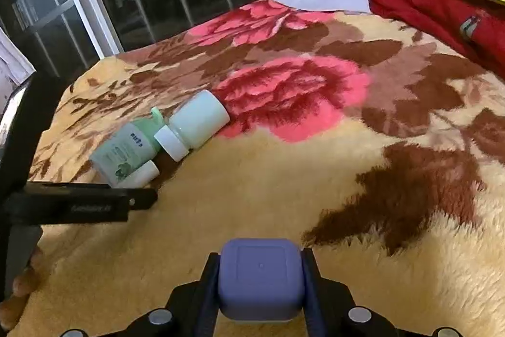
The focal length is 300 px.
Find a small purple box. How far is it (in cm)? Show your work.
Pixel: (260, 279)
Edge pixels: (218, 280), (304, 280)
Span in pixels = 304 - 218 = 86 px
Real span ≈ 3.0 cm
Depth = focal length * real span / span in pixels = 300 * 3.0 / 86 = 10.5 cm
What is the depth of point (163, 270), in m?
0.17
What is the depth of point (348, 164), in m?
0.20
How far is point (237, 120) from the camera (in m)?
0.30
